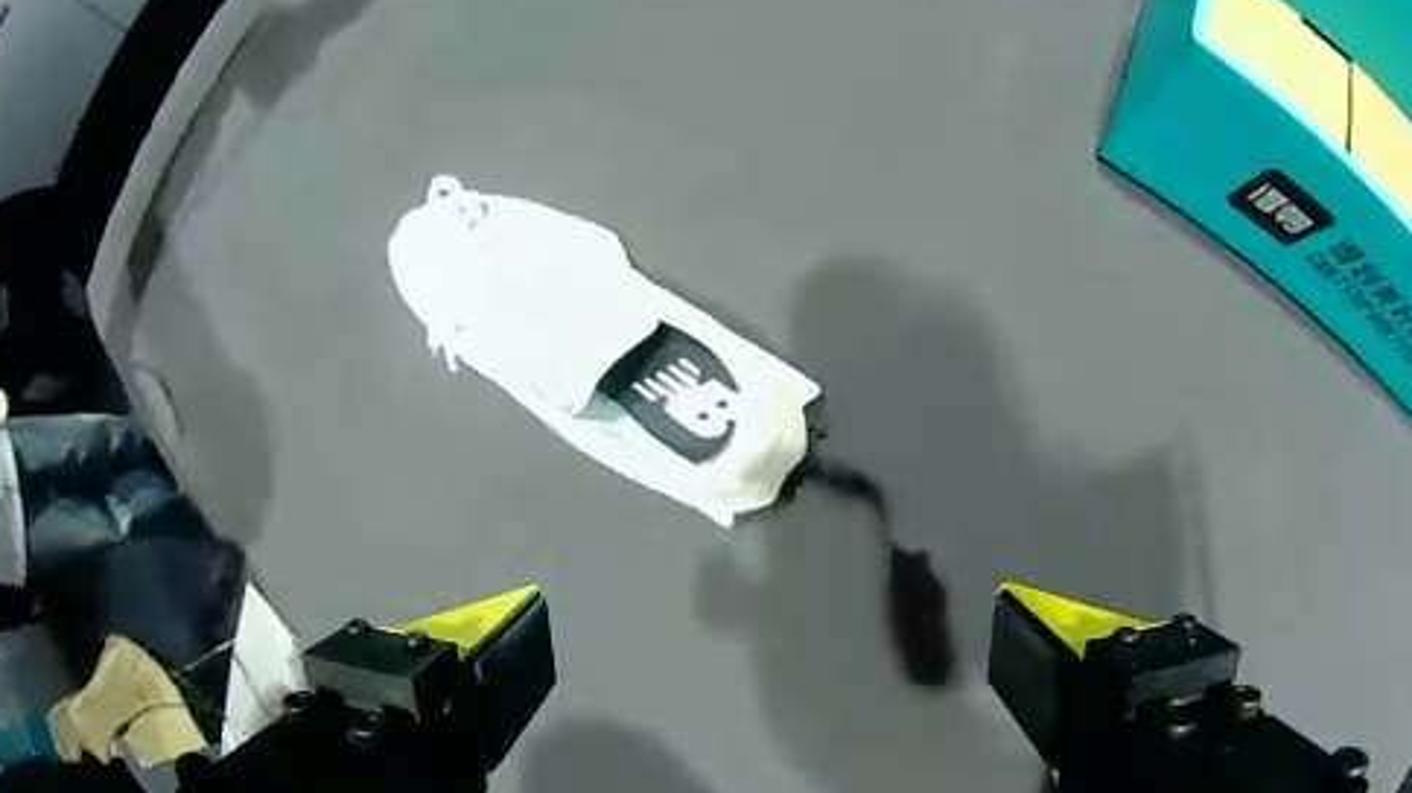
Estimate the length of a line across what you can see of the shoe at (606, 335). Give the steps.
Physical size ≈ 8.3 cm
Edge pixels: (548, 427), (644, 278)
Size in pixels = sqrt((644 - 548)^2 + (427 - 278)^2) = 177 px
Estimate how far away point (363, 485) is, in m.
0.373
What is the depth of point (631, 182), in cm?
37.3
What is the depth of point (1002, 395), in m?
0.337
